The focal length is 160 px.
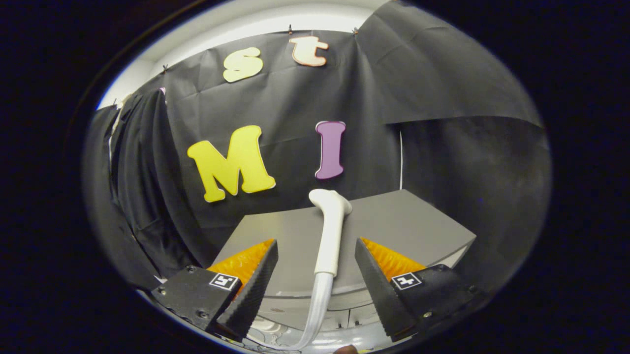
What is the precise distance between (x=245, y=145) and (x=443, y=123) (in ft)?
2.497

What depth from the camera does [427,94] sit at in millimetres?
337

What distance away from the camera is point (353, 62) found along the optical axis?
0.559 metres

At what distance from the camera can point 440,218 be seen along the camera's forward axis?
28.8cm

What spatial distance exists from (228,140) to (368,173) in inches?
26.62

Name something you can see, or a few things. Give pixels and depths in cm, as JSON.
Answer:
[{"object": "steamer", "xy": [328, 231], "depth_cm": 27.0}, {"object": "table", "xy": [418, 226], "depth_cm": 28.7}]

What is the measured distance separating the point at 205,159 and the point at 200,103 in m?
0.317

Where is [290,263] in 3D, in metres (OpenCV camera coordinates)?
(-0.052, 0.175, 0.244)

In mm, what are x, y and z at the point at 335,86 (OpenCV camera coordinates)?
(73, -488, 604)

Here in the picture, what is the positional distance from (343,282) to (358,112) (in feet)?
2.388

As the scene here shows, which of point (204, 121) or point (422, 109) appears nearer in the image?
point (422, 109)

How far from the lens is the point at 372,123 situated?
65.6cm

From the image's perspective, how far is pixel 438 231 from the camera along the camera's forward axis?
24.6 cm

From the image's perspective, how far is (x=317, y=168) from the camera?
739mm

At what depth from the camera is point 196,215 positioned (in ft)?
1.988

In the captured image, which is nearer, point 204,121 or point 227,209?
point 204,121

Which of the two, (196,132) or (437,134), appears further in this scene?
(196,132)

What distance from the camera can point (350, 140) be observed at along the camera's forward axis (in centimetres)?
71.9
